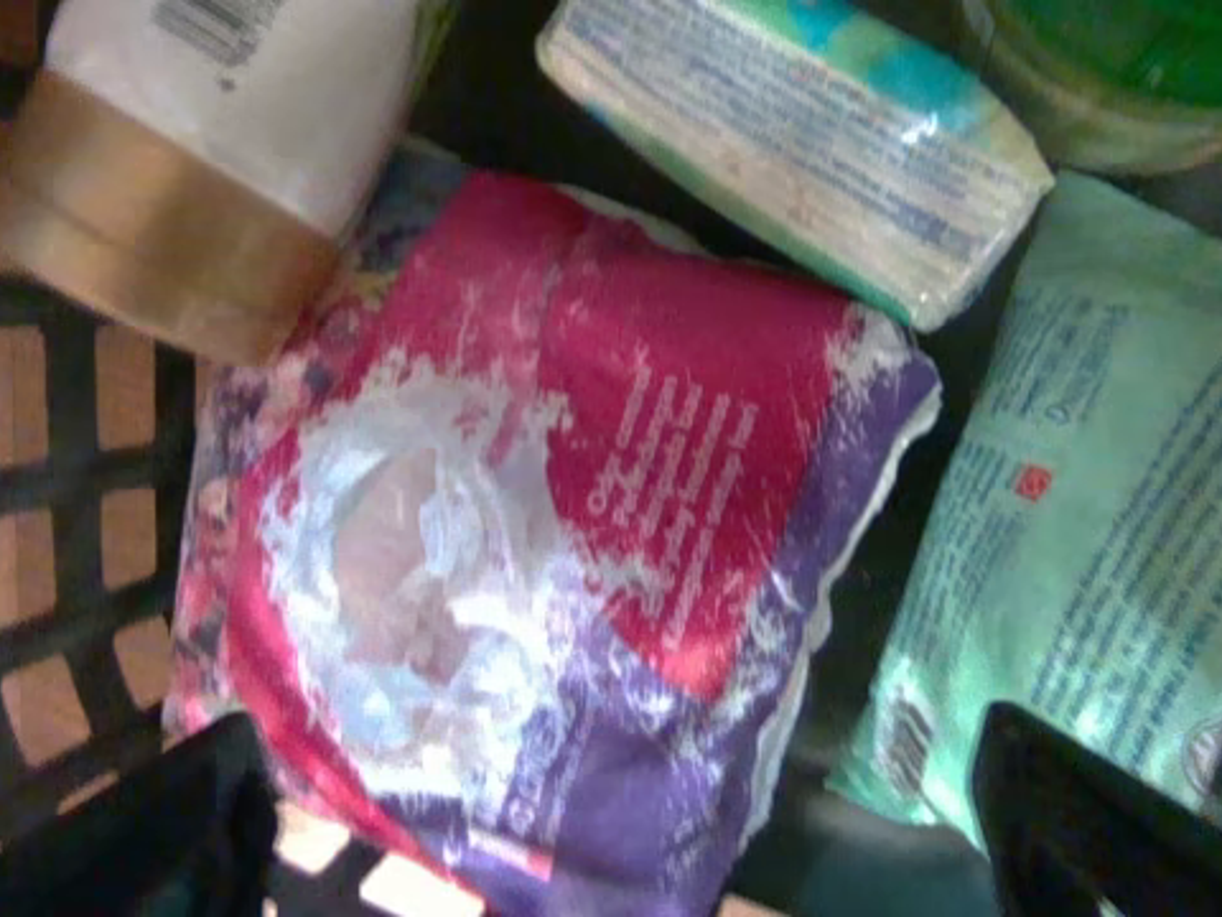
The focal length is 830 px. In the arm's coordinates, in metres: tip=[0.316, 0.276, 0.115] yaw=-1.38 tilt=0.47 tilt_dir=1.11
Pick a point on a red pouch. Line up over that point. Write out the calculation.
Red pouch: at (548, 533)
Where the gripper would land: (712, 637)
Gap right in the image ≈ -0.027 m
Gap up in the image ≈ 0.015 m
Image right, in the arm's axes = (cos(yaw), sin(yaw)) = (cos(-1.38), sin(-1.38)) = (0.190, -0.982)
Image up, in the arm's axes = (-sin(yaw), cos(yaw)) = (0.982, 0.190)
Move = gap right × image right + gap up × image up = -0.027 × (0.190, -0.982) + 0.015 × (0.982, 0.190) = (0.010, 0.029) m
Goal = tip + move = (0.316, 0.276) + (0.010, 0.029) = (0.326, 0.305) m
Distance to move = √(0.010² + 0.029²) = 0.031 m
Lined up before moving (within 0.02 m)? 0.031 ≥ 0.02, so no
